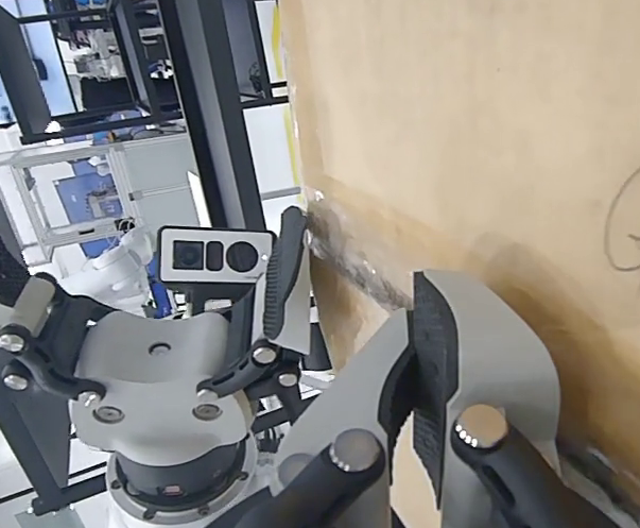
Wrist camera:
point (x=262, y=257) or point (x=353, y=253) farther away - point (x=262, y=257)
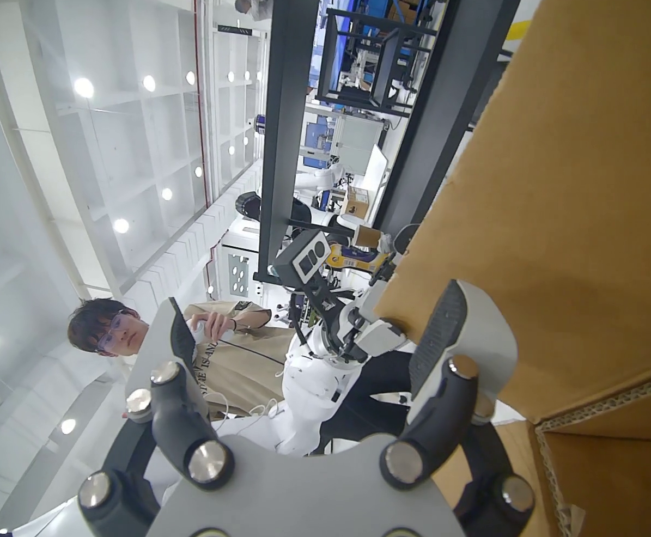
point (x=488, y=57) or point (x=242, y=337) farther away - point (x=242, y=337)
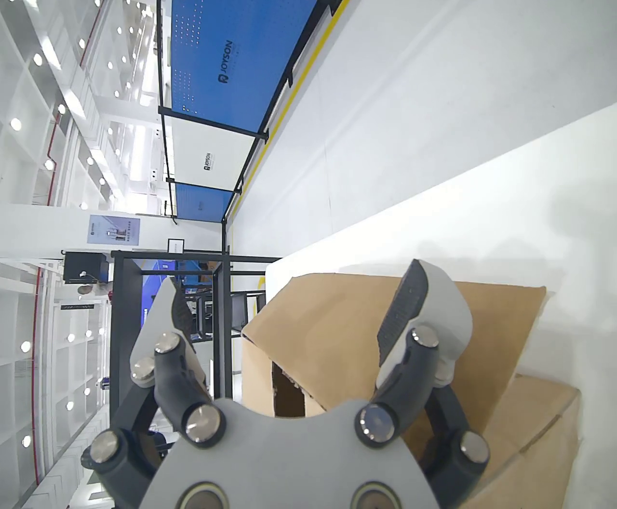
point (x=364, y=90) or point (x=330, y=55) farther away - point (x=330, y=55)
